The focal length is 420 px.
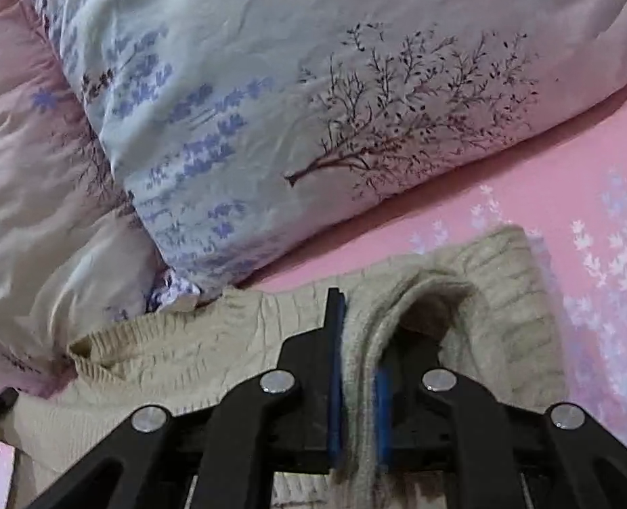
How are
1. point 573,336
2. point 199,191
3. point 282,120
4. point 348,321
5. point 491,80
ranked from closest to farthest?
point 348,321
point 573,336
point 491,80
point 282,120
point 199,191

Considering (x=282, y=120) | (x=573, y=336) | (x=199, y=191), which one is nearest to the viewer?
(x=573, y=336)

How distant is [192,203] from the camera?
0.813 ft

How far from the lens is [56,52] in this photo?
246mm

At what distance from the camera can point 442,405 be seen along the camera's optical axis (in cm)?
7.6

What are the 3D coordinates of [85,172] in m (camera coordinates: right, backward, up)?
(-0.180, -0.289, 0.058)

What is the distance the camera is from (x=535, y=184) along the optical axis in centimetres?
18.7

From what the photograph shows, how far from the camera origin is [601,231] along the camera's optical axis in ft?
0.489

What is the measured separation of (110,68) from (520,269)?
9.76 inches

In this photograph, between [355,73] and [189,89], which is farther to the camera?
[189,89]

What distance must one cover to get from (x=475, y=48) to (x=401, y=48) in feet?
0.111

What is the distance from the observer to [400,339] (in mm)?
99

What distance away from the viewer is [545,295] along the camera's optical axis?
0.460 ft

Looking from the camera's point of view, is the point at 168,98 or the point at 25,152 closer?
the point at 168,98

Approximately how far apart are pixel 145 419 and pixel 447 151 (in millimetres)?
182

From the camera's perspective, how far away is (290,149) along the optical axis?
208mm

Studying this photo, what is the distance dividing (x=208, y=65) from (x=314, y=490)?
19.9cm

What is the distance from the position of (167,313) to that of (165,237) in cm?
6.4

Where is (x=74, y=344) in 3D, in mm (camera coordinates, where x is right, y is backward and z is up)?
(-212, -322, -85)

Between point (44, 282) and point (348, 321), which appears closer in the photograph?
point (348, 321)

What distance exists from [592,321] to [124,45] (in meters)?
0.270

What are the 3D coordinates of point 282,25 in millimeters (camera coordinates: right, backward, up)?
(-16, -170, 103)

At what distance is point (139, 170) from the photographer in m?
0.254
